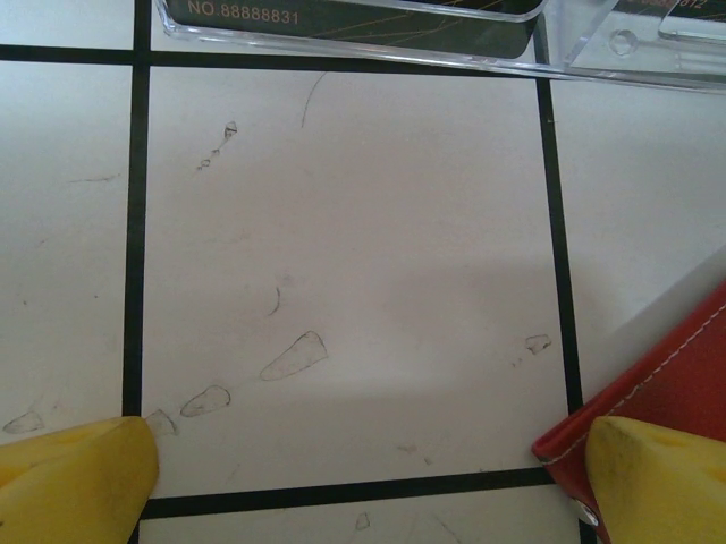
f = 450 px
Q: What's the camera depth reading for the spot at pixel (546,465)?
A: Depth: 0.101 m.
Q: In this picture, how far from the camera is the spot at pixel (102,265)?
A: Around 0.097 m.
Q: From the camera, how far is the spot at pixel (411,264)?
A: It's roughly 0.105 m from the lens.
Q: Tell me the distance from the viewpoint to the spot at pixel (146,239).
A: Depth: 0.099 m.
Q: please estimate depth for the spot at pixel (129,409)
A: About 0.094 m from the camera.
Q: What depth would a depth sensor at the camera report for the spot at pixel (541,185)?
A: The spot at pixel (541,185) sits about 0.112 m away.
